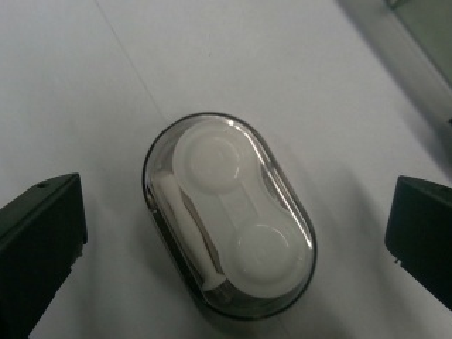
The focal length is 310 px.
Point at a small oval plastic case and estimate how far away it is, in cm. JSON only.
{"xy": [229, 215], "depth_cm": 9.2}
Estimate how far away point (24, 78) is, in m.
0.121
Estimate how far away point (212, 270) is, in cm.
9.0
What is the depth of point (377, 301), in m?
0.102
